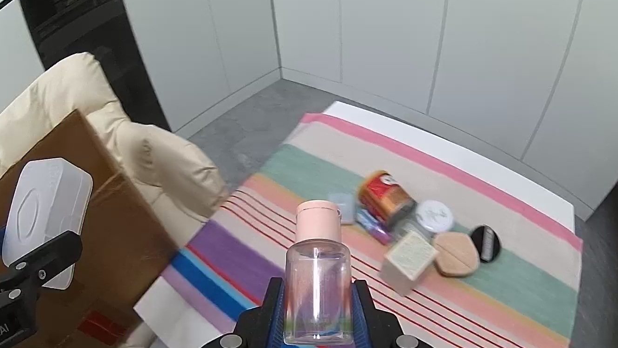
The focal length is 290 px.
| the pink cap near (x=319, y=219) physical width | 1.9 centimetres |
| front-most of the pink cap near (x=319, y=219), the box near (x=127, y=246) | The pink cap |
